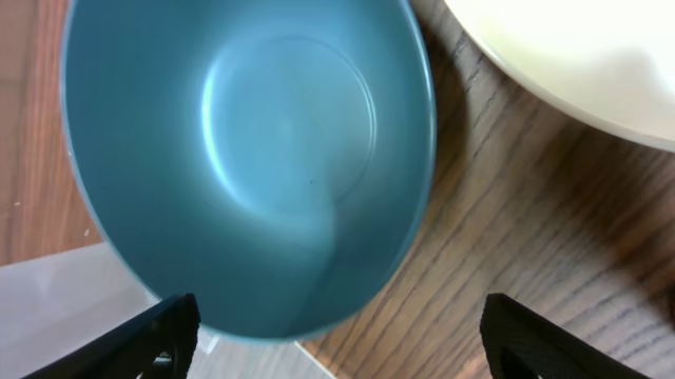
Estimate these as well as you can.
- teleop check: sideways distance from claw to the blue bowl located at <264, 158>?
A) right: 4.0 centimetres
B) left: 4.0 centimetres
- B
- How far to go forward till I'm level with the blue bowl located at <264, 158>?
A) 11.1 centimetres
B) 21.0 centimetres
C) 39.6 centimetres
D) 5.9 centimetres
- A
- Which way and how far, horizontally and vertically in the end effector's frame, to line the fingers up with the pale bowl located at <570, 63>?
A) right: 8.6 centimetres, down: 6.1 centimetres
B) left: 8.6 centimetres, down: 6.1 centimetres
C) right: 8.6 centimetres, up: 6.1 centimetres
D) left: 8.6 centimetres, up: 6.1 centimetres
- C
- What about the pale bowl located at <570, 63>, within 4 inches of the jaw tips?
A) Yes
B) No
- B
